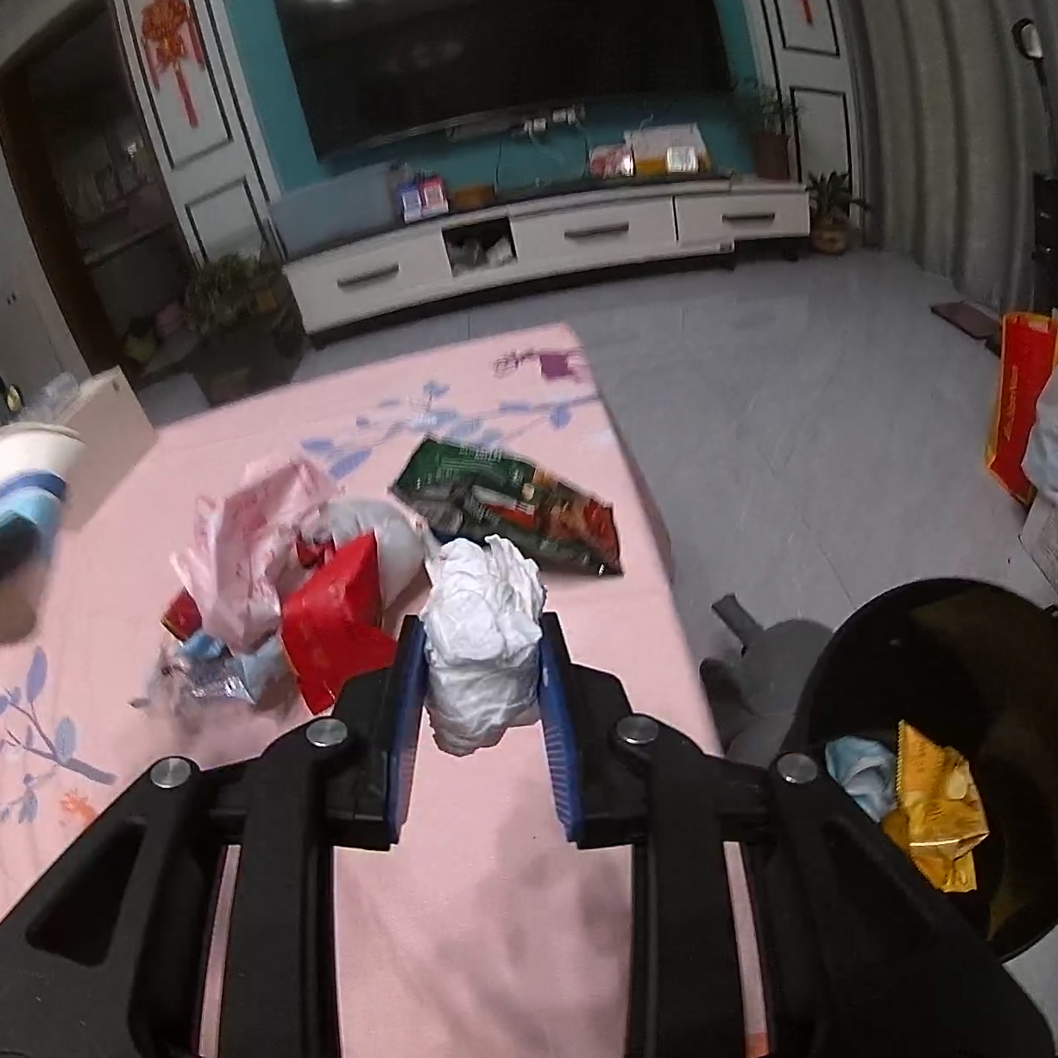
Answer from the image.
Q1. Which vertical edge of the frame is not the closest one to the red wrapper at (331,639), left or right?
A1. Right.

Q2. Which vertical edge of the picture, left or right, is nearest to the red wrapper?
A2. Left.

